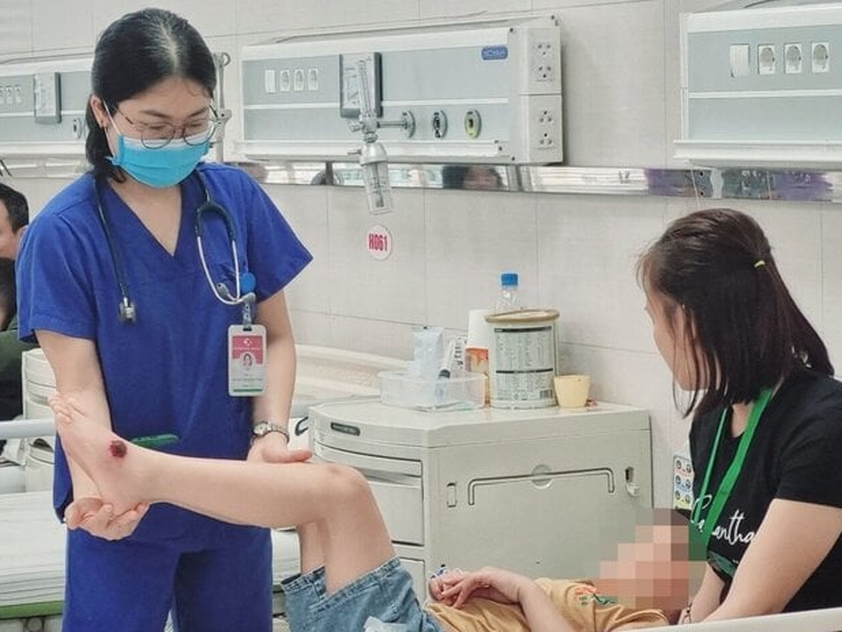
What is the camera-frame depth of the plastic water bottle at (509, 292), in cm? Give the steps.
Edges: (507, 271), (507, 312)
Real size across the line of sight ≈ 10.4 cm
Size in pixels = 312 − 271 = 41 px
Focal length ≈ 1590 px
Depth = focal length × real size / size in pixels = 1590 × 10.4 / 41 = 403.3 cm
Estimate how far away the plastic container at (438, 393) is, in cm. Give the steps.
Edges: (379, 389), (486, 393)
Real size across the line of sight ≈ 26.4 cm
Size in pixels = √((486 − 379)² + (393 − 389)²) = 107 px
Depth = focal length × real size / size in pixels = 1590 × 26.4 / 107 = 392.3 cm
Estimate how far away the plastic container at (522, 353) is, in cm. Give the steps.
Edges: (522, 309), (522, 409)
Real size across the line of sight ≈ 24.6 cm
Size in pixels = 409 − 309 = 100 px
Depth = focal length × real size / size in pixels = 1590 × 24.6 / 100 = 391.1 cm
